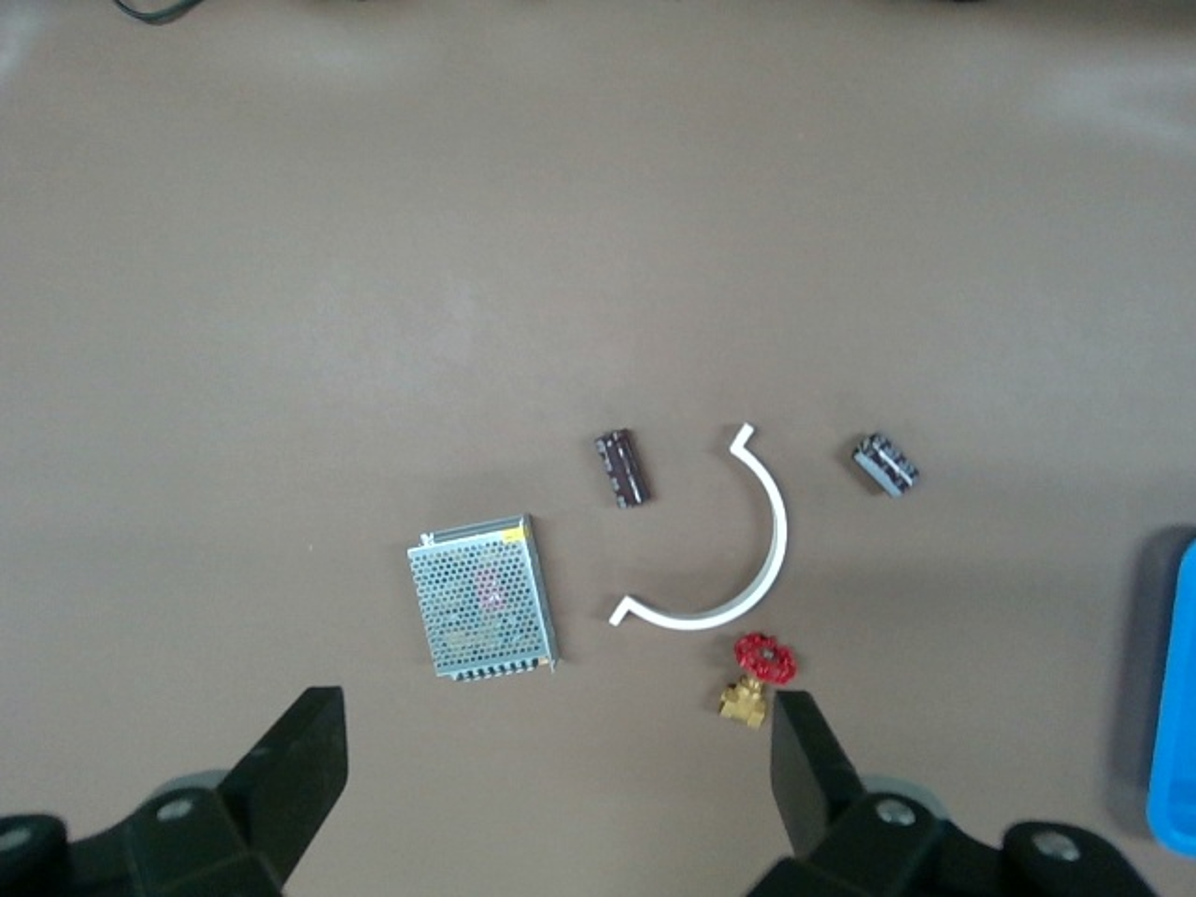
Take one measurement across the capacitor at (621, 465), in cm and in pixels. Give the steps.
Actual size ≈ 6.2 cm
Opposite edges: (610, 433), (635, 505)
Size in pixels = √((635 - 610)² + (505 - 433)²) = 76 px
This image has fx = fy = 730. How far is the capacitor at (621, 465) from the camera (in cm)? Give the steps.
Depth = focal length · actual size / size in pixels = 730 · 6.2 / 76 = 59.6 cm
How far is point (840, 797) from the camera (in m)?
0.11
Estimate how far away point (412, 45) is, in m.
0.60
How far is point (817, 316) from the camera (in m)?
0.59
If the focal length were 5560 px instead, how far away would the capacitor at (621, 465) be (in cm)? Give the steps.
Depth = focal length · actual size / size in pixels = 5560 · 6.2 / 76 = 453.6 cm
